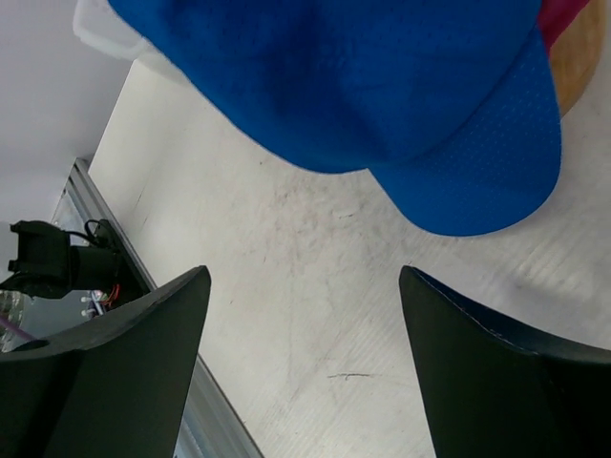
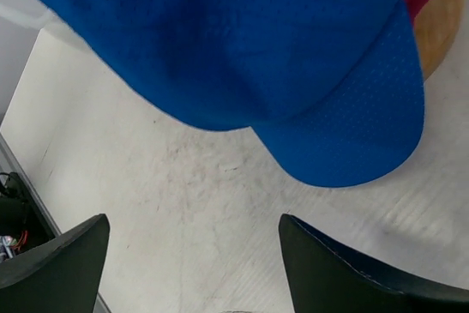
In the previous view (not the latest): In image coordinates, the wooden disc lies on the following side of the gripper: right.
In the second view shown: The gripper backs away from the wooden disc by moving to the left.
